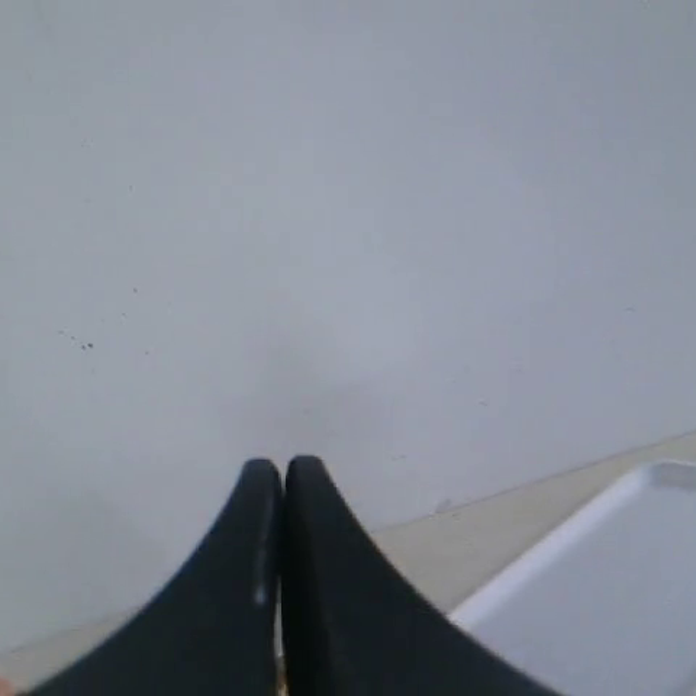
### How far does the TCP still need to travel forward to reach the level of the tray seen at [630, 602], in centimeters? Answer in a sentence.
The forward distance from the fingertips along the tool axis to the tray seen at [630, 602] is 27.4 cm.

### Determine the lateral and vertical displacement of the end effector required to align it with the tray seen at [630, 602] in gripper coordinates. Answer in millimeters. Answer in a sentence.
The alignment correction needed for the tray seen at [630, 602] in the gripper's own frame is 228 mm right and 269 mm down.

